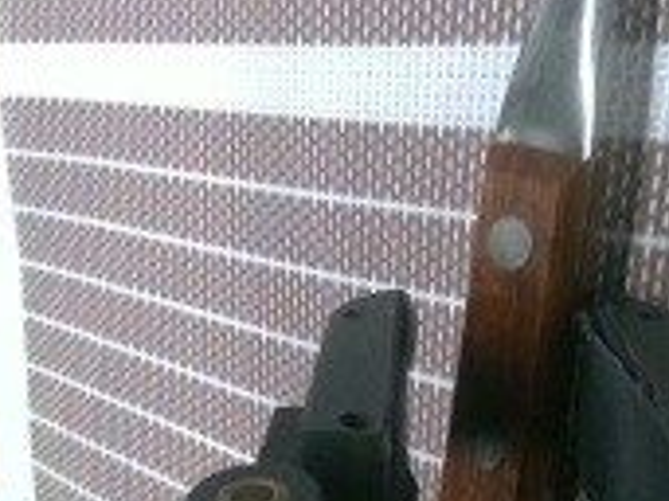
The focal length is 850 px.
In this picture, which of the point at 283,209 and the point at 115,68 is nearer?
the point at 283,209

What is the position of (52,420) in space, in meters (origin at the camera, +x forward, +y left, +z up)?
(0.209, 0.067, -0.041)

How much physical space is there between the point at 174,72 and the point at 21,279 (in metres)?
0.076

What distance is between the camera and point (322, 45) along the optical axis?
0.443 ft

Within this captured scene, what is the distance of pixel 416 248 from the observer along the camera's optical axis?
127mm

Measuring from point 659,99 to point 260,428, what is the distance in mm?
93

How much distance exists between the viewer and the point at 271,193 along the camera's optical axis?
0.482 feet

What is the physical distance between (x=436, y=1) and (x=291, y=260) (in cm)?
4.9

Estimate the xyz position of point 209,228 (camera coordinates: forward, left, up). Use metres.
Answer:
(0.160, 0.023, 0.004)

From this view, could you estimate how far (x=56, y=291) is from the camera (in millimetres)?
199

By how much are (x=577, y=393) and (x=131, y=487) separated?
0.128 metres

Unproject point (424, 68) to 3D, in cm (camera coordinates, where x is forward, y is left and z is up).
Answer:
(12.2, -1.3, 2.6)

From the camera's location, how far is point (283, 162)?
0.473 ft

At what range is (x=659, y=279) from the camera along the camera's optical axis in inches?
3.76

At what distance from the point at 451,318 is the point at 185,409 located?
0.071 meters

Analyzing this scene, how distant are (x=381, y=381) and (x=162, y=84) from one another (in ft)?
0.324

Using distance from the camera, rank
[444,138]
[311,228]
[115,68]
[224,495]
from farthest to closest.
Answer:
[115,68] > [311,228] > [444,138] > [224,495]

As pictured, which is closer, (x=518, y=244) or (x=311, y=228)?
(x=518, y=244)

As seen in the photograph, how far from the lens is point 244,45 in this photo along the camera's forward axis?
0.483ft

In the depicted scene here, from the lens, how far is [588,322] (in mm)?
87

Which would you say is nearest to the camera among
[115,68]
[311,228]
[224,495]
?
[224,495]

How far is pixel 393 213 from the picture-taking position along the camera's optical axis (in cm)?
12.9

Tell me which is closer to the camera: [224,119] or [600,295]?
[600,295]
